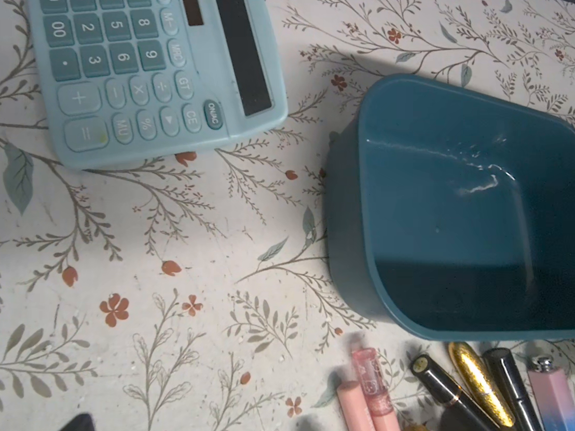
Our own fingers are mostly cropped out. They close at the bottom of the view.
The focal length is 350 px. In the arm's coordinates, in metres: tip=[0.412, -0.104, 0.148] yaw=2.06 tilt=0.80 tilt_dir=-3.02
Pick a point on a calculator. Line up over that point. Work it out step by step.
Calculator: at (158, 61)
Where the gripper would land: (189, 376)
Offset right in the image ≈ -0.034 m
Offset up in the image ≈ 0.181 m
Image right, in the arm's axes = (cos(yaw), sin(yaw)) = (cos(2.06), sin(2.06)) = (-0.470, 0.883)
Image up, in the arm's axes = (-sin(yaw), cos(yaw)) = (-0.883, -0.470)
Move = offset right × image right + offset up × image up = -0.034 × (-0.470, 0.883) + 0.181 × (-0.883, -0.470) = (-0.144, -0.115) m
Goal = tip + move = (0.412, -0.104) + (-0.144, -0.115) = (0.268, -0.219) m
Length of the move = √((-0.144)² + (-0.115)²) = 0.184 m
Lined up before moving (within 0.02 m)? 0.184 ≥ 0.02, so no
